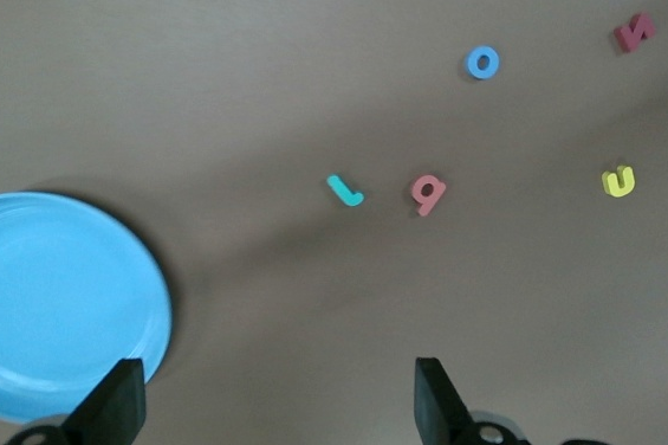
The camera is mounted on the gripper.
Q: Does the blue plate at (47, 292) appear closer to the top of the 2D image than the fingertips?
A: Yes.
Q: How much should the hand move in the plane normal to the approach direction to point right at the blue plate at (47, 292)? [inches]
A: Shift 7.9 inches to the left and 1.4 inches down.
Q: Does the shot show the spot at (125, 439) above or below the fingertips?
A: The spot at (125, 439) appears below the fingertips in the shot.
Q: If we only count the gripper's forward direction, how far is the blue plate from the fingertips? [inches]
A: Around 7.9 inches forward.
